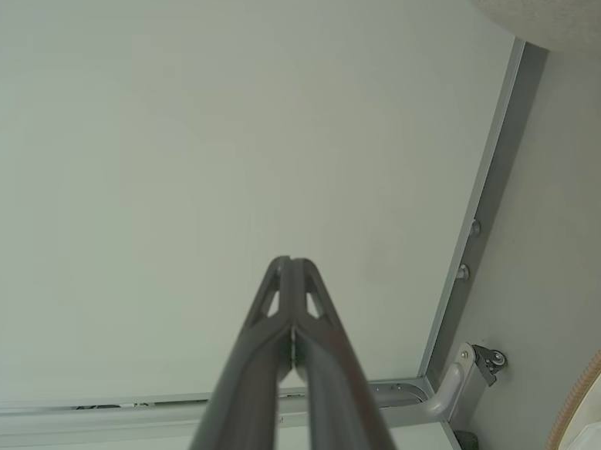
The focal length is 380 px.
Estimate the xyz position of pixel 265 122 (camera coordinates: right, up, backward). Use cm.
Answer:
(-5.6, 16.3, -60.6)

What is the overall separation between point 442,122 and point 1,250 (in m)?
0.793

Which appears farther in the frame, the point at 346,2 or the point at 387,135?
the point at 387,135

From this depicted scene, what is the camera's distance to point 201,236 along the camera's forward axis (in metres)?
0.682

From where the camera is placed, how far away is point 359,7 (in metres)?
0.549

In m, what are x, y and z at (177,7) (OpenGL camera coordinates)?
(-0.169, 0.300, -0.518)

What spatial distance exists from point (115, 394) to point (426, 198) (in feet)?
2.632

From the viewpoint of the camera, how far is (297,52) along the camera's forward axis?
0.565 meters

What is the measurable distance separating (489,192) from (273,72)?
0.499 meters

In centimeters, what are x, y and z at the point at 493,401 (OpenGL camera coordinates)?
(39.2, -35.9, -77.2)

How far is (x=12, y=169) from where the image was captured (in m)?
0.574

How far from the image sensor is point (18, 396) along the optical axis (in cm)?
79.7

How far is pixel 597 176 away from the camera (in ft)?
1.787

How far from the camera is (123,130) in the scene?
578 millimetres

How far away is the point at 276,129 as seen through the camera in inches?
24.13

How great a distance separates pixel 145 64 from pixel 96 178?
0.201 metres

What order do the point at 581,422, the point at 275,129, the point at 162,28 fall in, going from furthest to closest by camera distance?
the point at 275,129, the point at 162,28, the point at 581,422

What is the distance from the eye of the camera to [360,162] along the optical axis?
65.8cm

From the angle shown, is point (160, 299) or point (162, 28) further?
point (160, 299)

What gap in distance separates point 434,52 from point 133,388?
90.1 centimetres

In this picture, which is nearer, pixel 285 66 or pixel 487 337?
pixel 285 66

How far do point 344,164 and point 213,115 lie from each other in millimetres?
231

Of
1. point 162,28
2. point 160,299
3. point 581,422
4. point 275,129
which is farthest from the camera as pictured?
point 160,299
